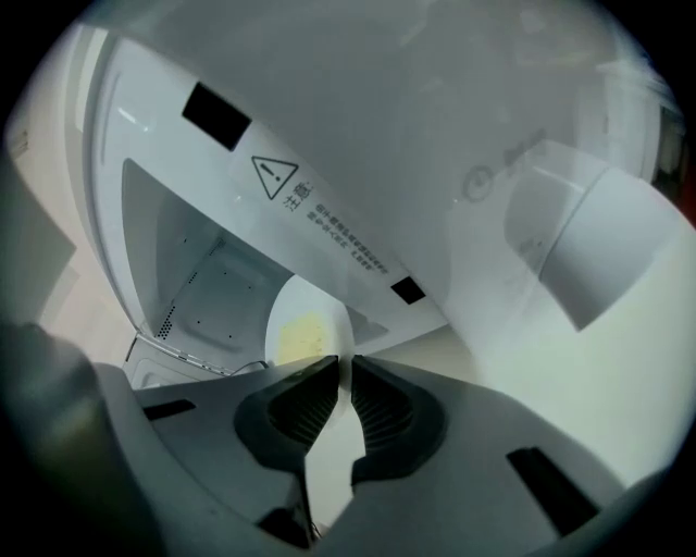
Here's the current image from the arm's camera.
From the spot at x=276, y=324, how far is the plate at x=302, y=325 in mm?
46
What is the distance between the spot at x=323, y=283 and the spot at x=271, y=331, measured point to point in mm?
137
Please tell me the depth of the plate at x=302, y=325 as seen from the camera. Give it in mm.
148
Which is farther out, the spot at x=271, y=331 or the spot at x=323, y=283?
spot at x=271, y=331
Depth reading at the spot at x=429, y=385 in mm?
66
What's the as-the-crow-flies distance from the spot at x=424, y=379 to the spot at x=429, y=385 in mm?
6
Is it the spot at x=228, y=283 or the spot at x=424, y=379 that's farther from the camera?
spot at x=228, y=283
